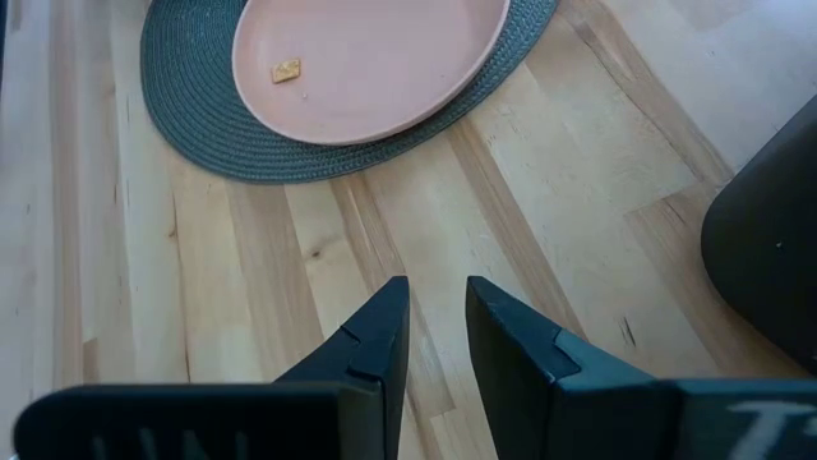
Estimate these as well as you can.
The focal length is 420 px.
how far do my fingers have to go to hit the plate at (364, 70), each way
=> Left: 4.0 cm, up: 5.7 cm, forward: 20.4 cm.
